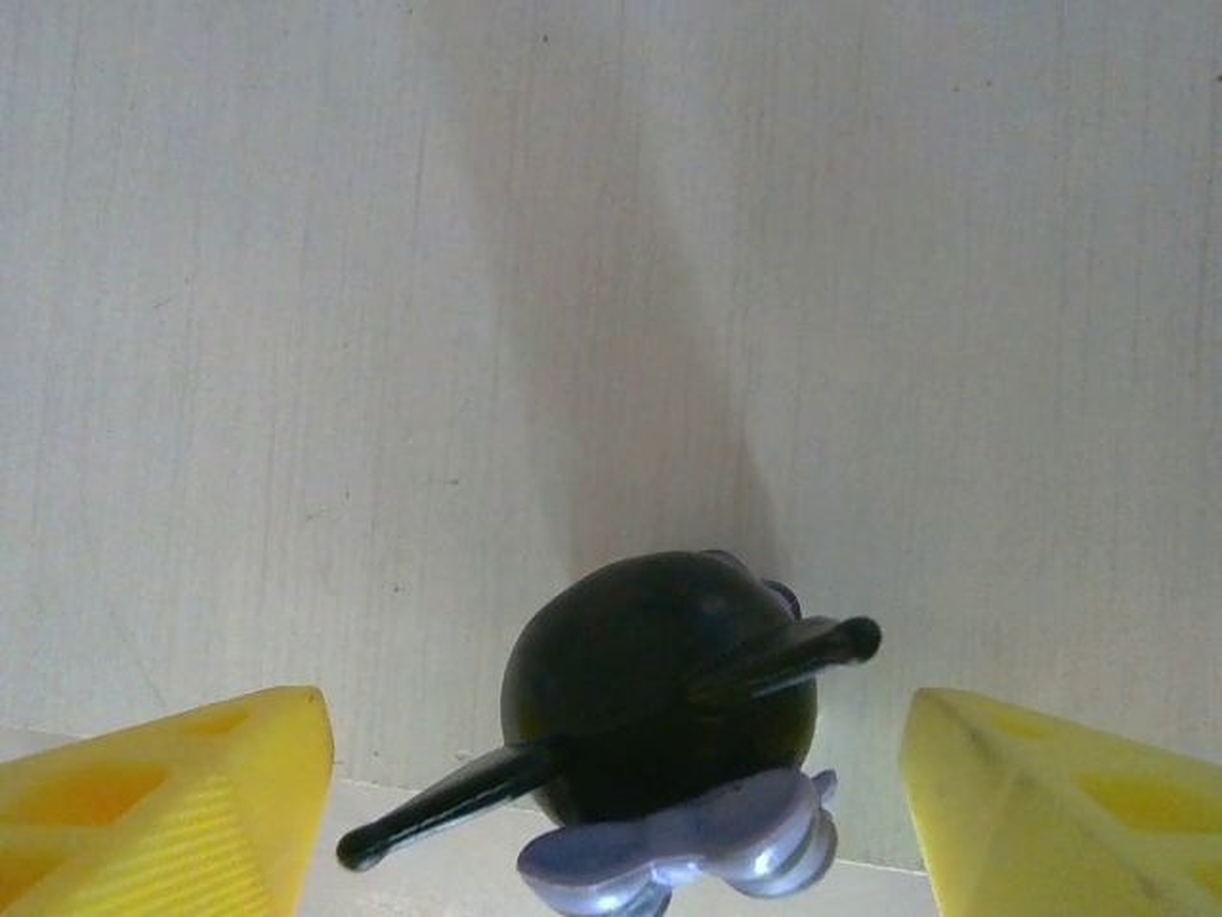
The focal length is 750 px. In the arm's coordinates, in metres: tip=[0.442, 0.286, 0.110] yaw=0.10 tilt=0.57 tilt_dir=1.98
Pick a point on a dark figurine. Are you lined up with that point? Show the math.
Dark figurine: pixel (659, 702)
Going straight down, the gripper lands at: (618, 726)
Gap right in the picture ≈ 0.008 m
Gap up in the picture ≈ 0.008 m
Picture right, in the arm's axes = (cos(yaw), sin(yaw)) = (cos(0.10), sin(0.10)) = (0.995, 0.100)
Picture up, in the arm's axes = (-sin(yaw), cos(yaw)) = (-0.100, 0.995)
Move = gap right × picture right + gap up × picture up = 0.008 × (0.995, 0.100) + 0.008 × (-0.100, 0.995) = (0.007, 0.009) m
Goal = tip + move = (0.442, 0.286) + (0.007, 0.009) = (0.449, 0.295) m
Length of the move = √(0.007² + 0.009²) = 0.011 m
Lined up (within 0.02 m)? 0.011 < 0.02, so yes
